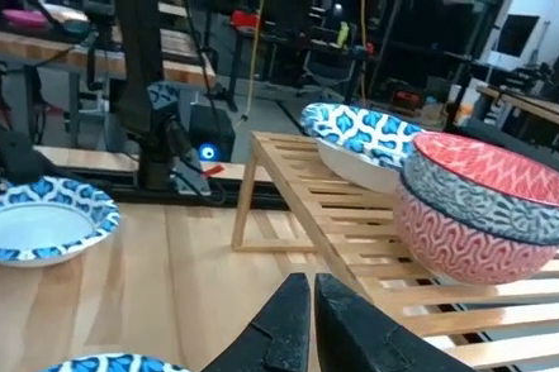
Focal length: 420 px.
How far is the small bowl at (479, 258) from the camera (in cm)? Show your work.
Real span ≈ 9.5 cm
Edges: (395, 215), (532, 274)
Apparent span = sqrt((532 - 395)^2 + (274 - 215)^2) = 149 px
Depth = focal length * real span / apparent span = 420 * 9.5 / 149 = 26.8 cm
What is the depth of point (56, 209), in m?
0.540
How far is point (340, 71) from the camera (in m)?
4.781
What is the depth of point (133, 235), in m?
0.557
